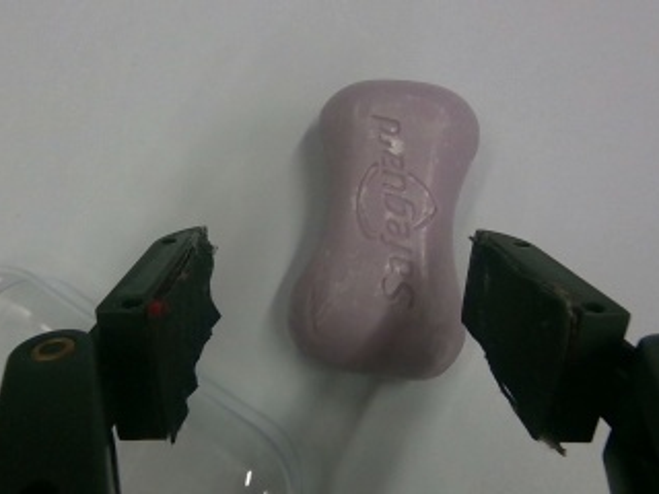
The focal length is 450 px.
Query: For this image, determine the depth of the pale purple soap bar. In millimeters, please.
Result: Approximately 126 mm
